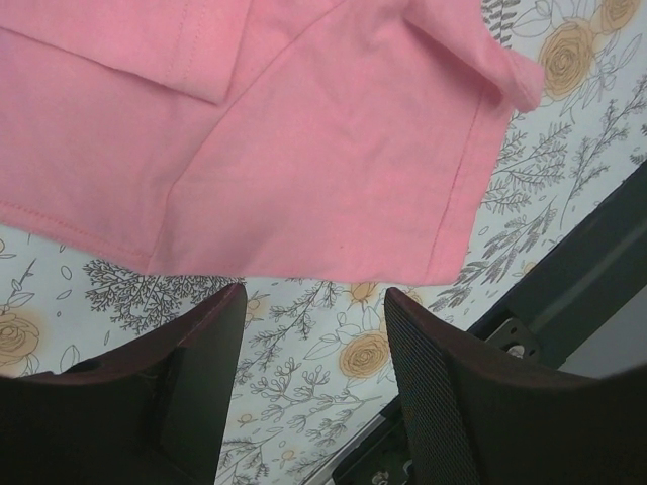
Depth to the spot at (418, 388), please. In cm, please.
9.7
How far into the scene is the spot at (331, 388), counting from the camera in cm?
27.5
Which has the larger depth value, the spot at (215, 107) or the spot at (477, 170)?
spot at (477, 170)
which one closer to camera, the spot at (68, 206) or the spot at (24, 406)?
spot at (24, 406)
Estimate the distance between the camera and the spot at (178, 392). In cm, please.
8.0
Straight-line distance, the spot at (477, 170) to the spot at (24, 406) in cm?
23.9
